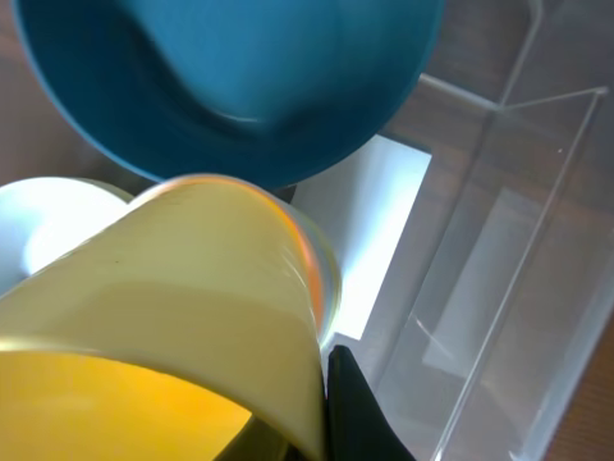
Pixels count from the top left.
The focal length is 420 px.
Prompt: The point at (216, 55) or the point at (377, 341): which one is farther away from the camera?
Response: The point at (377, 341)

Prompt: What distance separates the point at (453, 85) from the point at (0, 26) in inches? A rough figure will do.
Response: ~11in

Prompt: is the point at (0, 26) nearer to camera compared to the point at (276, 46)
Response: No

Prompt: Need the closer of the point at (571, 176) and the point at (132, 42) to the camera.
Response: The point at (132, 42)

Prompt: Could you estimate how far the point at (453, 85) is from the camera in inches? A rough figure will do.
Response: ~10in

